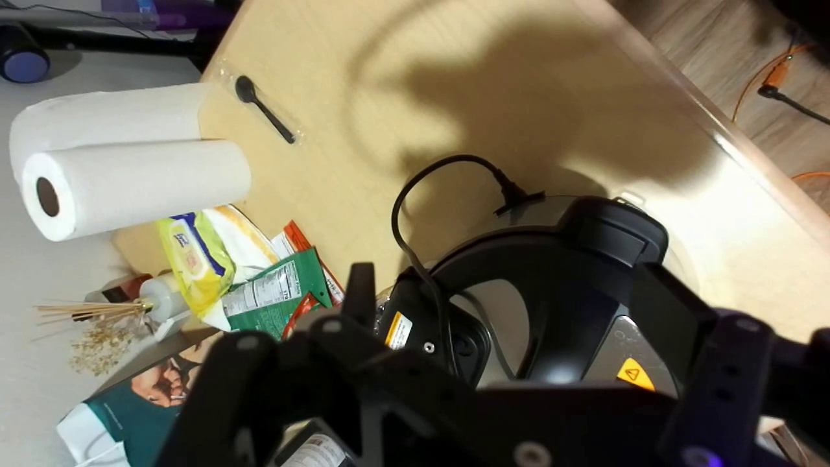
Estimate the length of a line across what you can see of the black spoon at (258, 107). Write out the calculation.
True size ≈ 12.3 cm
Edges: (236, 78), (284, 140)
Apparent size = √((284 − 236)² + (140 − 78)²) = 78 px
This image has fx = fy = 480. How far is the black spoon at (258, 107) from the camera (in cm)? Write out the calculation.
Depth = focal length × true size ÷ apparent size = 480 × 12.3 ÷ 78 = 75.7 cm
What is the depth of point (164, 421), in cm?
67.7
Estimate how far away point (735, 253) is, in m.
0.534
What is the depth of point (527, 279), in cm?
36.2
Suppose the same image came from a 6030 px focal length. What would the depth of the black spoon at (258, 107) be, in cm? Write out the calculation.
Depth = focal length × true size ÷ apparent size = 6030 × 12.3 ÷ 78 = 950.9 cm
